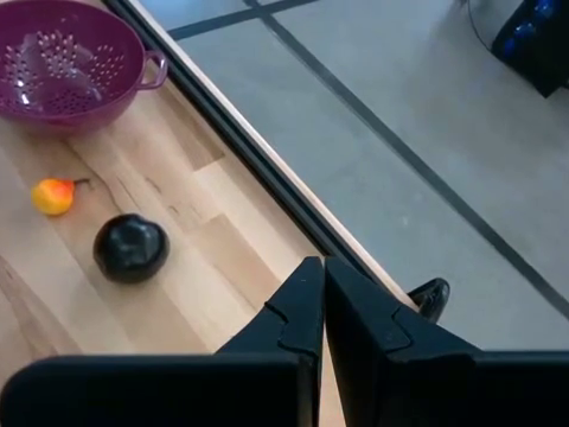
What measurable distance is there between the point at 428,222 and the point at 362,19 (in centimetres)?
128.3

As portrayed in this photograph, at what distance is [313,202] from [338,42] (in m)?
1.848

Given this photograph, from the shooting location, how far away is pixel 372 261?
38.3 cm

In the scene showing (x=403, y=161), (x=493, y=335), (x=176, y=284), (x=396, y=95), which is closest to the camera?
(x=176, y=284)

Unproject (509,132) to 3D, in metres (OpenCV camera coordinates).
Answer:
(1.175, -0.425, 1.978)

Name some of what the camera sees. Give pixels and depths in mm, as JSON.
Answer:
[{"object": "dark plum", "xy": [130, 248], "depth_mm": 303}]

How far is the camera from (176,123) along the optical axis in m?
0.423

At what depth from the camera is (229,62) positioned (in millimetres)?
1742

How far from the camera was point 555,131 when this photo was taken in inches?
81.62

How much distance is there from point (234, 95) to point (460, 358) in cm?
170.6

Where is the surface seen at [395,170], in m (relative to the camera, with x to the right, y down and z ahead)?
(0.479, -0.188, 1.661)

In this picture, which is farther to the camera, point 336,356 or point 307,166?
point 307,166

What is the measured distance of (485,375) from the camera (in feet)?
0.114

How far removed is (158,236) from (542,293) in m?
1.695

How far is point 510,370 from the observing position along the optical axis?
35mm

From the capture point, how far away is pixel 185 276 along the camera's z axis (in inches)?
13.58

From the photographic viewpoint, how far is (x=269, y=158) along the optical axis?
1.377ft

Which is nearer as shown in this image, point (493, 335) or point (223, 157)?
point (223, 157)
